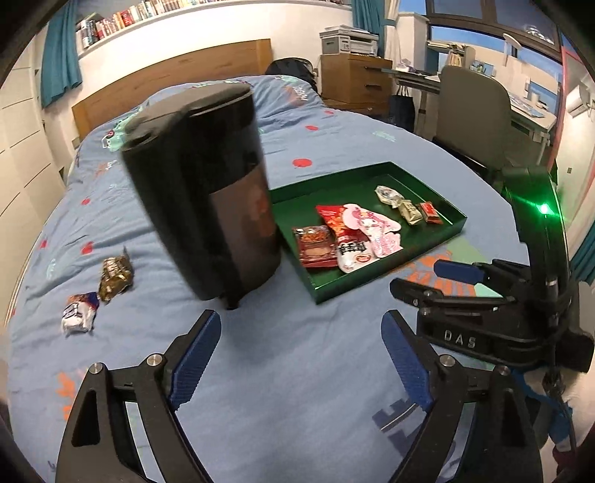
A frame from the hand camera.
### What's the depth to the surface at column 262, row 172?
approx. 22.6 centimetres

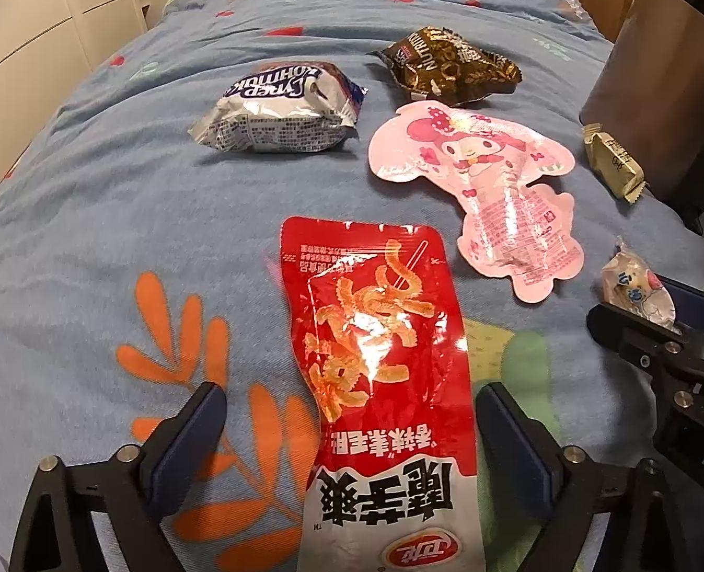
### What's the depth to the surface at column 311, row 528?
approx. 7.5 centimetres

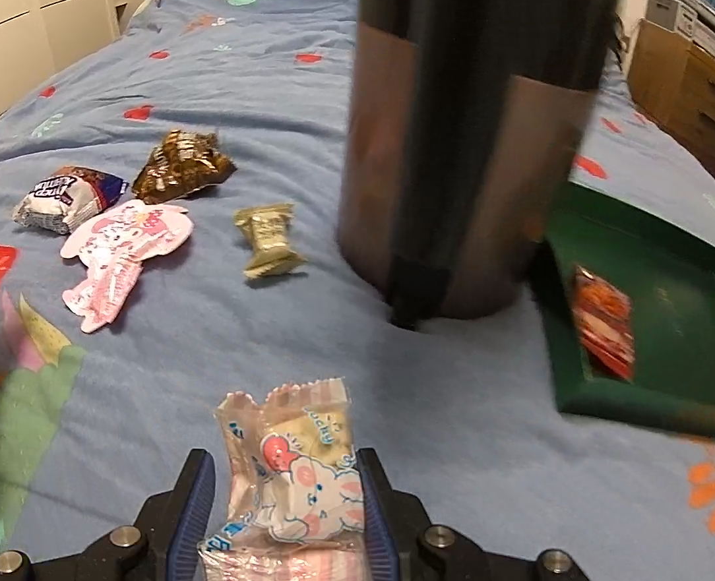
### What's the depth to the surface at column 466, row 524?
approx. 15.6 centimetres

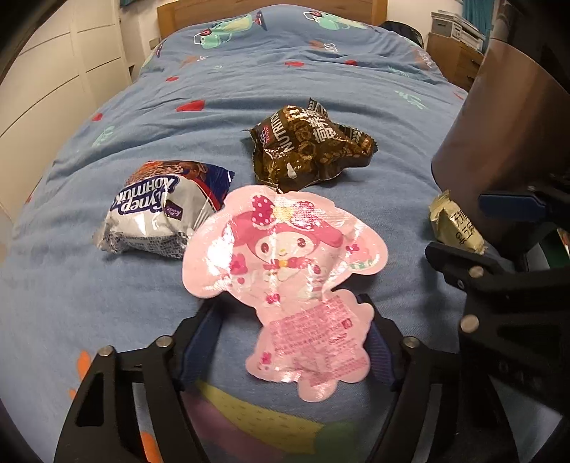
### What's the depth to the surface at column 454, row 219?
approx. 10.7 centimetres

